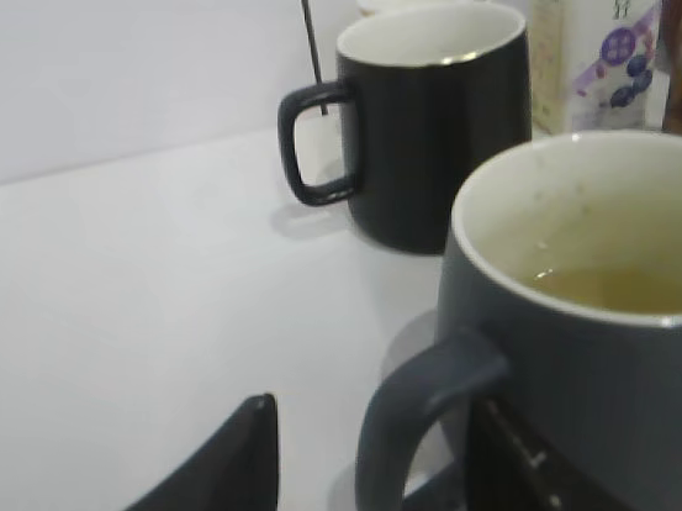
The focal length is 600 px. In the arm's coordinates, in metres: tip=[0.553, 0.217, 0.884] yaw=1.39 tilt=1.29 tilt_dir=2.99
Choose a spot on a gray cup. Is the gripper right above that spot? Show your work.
Gray cup: pixel (639, 395)
Spot straight below the gripper: (375, 502)
Error right in the picture: about 0.054 m
Error up in the picture: about 0.008 m
Picture right, in the arm's axes = (cos(yaw), sin(yaw)) = (cos(1.39), sin(1.39)) = (0.180, 0.984)
Picture up, in the arm's axes = (-sin(yaw), cos(yaw)) = (-0.984, 0.180)
Move = error right * picture right + error up * picture up = 0.054 * (0.180, 0.984) + 0.008 * (-0.984, 0.180) = (0.002, 0.055) m
Target = tip + move = (0.553, 0.217) + (0.002, 0.055) = (0.555, 0.272) m
Length of the move = sqrt(0.002^2 + 0.055^2) = 0.055 m
Lined up (within 0.02 m)? 0.055 >= 0.02, so no
